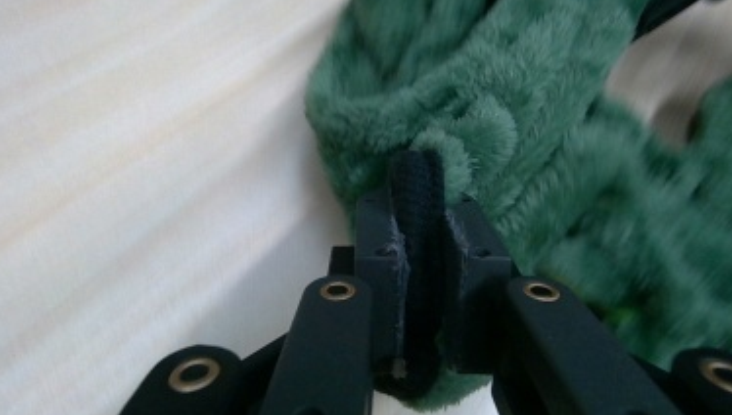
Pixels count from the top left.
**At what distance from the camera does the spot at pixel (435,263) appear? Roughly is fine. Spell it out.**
four inches

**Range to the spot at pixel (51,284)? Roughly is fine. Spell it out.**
five inches

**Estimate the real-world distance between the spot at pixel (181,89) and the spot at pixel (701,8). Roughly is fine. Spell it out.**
twelve inches

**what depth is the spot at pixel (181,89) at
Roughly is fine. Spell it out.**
seven inches

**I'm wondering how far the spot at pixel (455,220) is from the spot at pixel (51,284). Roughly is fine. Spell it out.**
five inches

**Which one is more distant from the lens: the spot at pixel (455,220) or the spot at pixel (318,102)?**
the spot at pixel (318,102)

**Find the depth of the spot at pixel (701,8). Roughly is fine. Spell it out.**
ten inches

